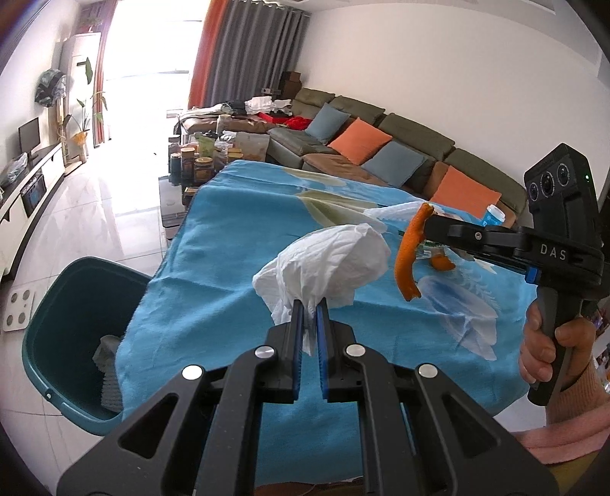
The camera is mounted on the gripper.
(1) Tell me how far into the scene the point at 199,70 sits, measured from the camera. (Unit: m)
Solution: 2.294 m.
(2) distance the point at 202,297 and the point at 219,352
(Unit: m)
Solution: 0.049 m.
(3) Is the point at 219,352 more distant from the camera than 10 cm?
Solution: Yes.
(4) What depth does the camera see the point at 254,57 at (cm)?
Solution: 256.3 cm.
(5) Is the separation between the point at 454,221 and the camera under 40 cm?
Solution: Yes.
